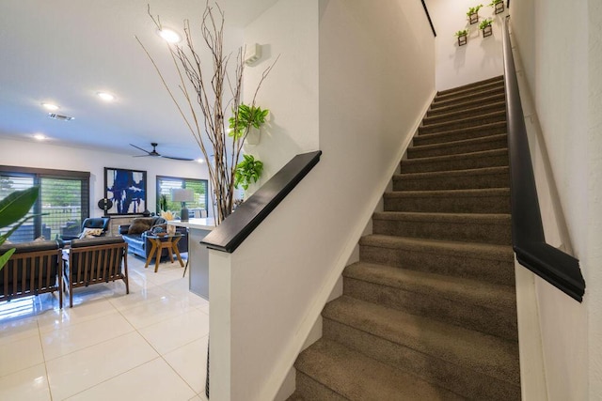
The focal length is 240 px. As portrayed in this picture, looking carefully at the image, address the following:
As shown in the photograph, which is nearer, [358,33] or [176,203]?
[358,33]

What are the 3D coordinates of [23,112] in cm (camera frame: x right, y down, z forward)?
(-463, -147, 399)

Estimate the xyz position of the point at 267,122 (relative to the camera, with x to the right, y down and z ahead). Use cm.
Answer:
(-25, -59, 180)

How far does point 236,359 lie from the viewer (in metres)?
1.08

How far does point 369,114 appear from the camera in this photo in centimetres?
205

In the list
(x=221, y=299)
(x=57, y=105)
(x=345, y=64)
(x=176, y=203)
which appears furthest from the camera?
(x=176, y=203)

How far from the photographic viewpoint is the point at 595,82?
453mm

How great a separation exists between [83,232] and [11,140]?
8.87 ft

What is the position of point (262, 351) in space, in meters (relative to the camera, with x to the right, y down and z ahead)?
(-0.19, 0.76, 1.21)

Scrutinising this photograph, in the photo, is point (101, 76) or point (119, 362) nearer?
point (119, 362)

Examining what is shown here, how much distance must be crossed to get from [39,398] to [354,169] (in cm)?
268

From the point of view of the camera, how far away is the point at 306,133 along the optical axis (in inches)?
62.6

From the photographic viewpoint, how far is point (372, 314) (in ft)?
4.66

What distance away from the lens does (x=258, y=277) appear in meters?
1.17

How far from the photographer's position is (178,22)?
2.04m

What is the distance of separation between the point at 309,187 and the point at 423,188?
1.36 m

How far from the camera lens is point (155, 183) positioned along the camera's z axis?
26.7 feet

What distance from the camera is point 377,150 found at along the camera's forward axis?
219 centimetres

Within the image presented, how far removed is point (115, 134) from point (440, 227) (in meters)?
6.55

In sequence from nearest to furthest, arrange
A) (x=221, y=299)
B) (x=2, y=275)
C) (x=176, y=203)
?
(x=221, y=299) → (x=2, y=275) → (x=176, y=203)

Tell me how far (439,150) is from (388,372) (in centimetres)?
224

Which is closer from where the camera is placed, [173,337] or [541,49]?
[541,49]

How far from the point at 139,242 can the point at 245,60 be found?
4864 mm
